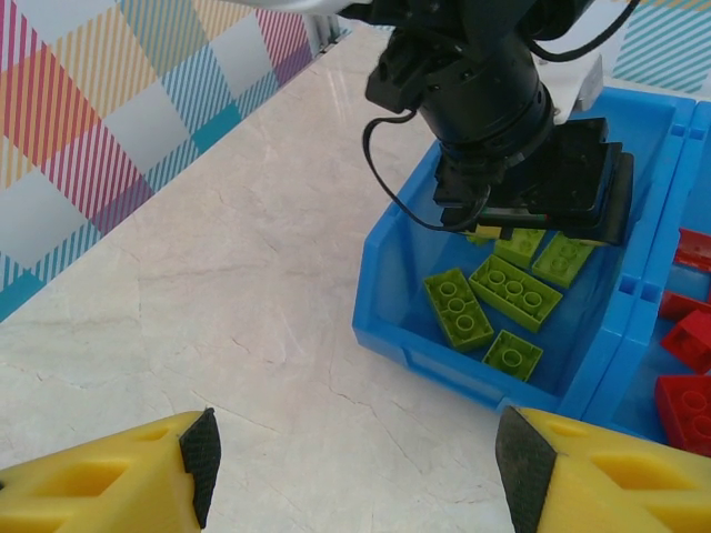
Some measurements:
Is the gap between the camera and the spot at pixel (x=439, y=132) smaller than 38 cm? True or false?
True.
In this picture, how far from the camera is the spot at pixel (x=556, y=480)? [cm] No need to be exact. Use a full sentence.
Seen from the camera, the spot at pixel (x=556, y=480) lies at a depth of 7 cm.
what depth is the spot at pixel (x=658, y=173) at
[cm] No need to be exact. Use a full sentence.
Measured from the camera, the spot at pixel (x=658, y=173) is 27 cm away.
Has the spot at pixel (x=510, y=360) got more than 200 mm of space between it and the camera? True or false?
True.
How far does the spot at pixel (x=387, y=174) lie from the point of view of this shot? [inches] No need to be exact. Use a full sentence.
The camera sees the spot at pixel (x=387, y=174) at a depth of 19 in.
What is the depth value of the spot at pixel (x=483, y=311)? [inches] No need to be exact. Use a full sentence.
The depth of the spot at pixel (x=483, y=311) is 14 in.
